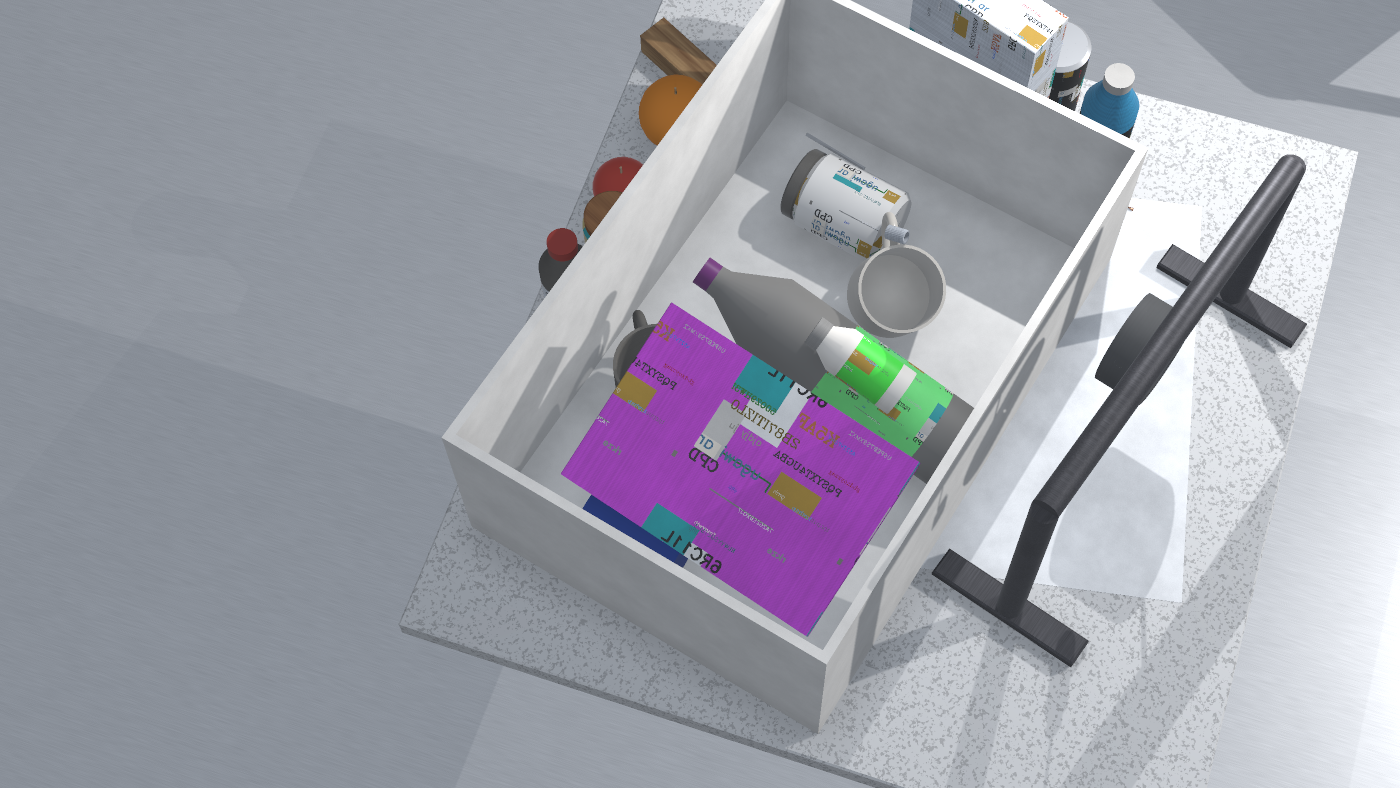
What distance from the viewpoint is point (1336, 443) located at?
2700 millimetres

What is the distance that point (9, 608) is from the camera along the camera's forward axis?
2638 millimetres

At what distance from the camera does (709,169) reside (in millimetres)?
2077

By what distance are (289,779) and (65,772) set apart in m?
0.28

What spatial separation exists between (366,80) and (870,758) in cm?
150.0

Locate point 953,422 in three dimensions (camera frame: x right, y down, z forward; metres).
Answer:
(0.244, 0.027, 1.934)

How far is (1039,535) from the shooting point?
1.74 m

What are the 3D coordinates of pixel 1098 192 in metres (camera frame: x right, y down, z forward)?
(0.397, -0.201, 2.006)

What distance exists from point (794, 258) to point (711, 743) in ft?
2.39

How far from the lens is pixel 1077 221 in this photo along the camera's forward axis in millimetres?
2071

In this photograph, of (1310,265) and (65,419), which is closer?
(1310,265)

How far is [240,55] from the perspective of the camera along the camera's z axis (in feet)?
9.84

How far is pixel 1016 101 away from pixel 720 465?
1.519 feet

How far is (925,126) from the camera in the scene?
2.09 meters

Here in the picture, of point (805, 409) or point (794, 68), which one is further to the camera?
point (794, 68)

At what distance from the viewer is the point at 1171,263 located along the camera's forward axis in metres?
2.10
